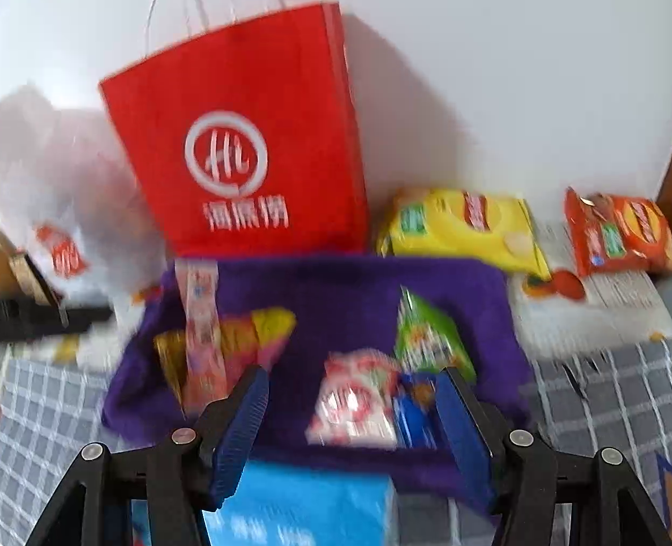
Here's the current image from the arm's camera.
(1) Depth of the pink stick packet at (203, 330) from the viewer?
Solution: Roughly 226 millimeters
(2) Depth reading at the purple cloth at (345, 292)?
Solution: Roughly 332 millimeters
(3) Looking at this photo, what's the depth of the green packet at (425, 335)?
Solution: Roughly 237 millimeters
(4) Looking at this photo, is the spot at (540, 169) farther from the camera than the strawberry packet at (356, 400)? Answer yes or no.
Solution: Yes
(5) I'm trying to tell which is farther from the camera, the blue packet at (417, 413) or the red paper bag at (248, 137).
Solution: The red paper bag
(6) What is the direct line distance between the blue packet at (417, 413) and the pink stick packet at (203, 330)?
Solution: Roughly 166 millimeters
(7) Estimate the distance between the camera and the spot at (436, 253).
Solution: Roughly 320 millimeters
